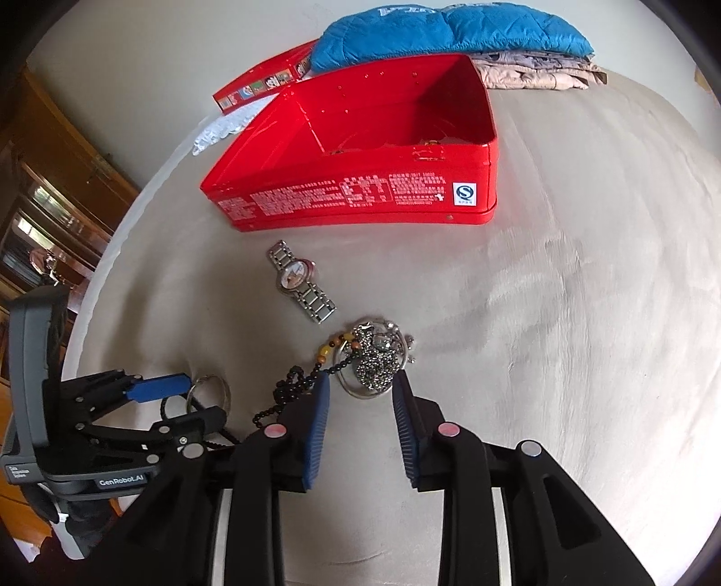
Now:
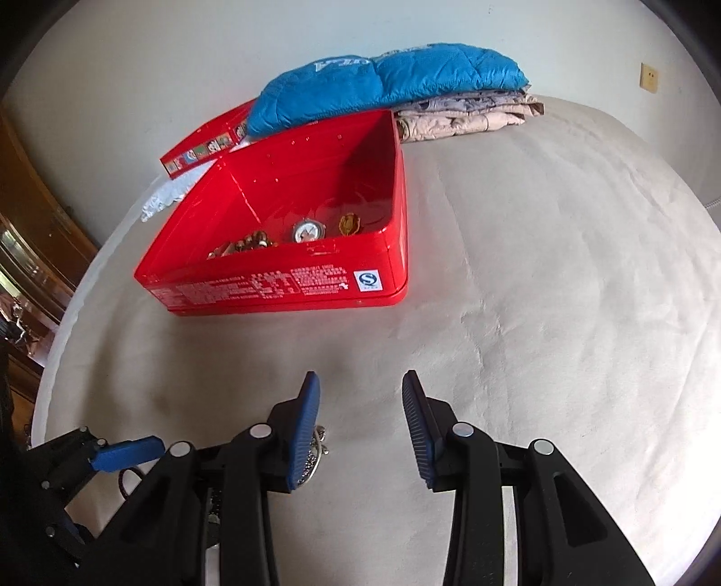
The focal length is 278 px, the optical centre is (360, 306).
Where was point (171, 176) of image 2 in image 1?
[225, 112]
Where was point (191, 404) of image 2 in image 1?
[256, 316]
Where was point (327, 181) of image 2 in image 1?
[402, 114]
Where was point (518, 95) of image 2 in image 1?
[583, 62]
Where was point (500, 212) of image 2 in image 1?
[573, 162]
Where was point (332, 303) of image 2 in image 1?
[423, 216]
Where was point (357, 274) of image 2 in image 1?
[456, 185]
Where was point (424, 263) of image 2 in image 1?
[507, 193]
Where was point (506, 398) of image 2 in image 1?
[584, 325]
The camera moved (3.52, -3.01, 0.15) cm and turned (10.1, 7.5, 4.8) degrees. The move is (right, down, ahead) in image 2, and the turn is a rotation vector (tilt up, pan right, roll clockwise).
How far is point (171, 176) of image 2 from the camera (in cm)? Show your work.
Same point in image 1: (225, 112)
Lens distortion: too large to triangulate
Estimated depth: about 49.5 cm
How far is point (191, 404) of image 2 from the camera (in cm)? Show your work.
Same point in image 1: (256, 316)
Lens distortion: too large to triangulate
Estimated depth: about 18.8 cm
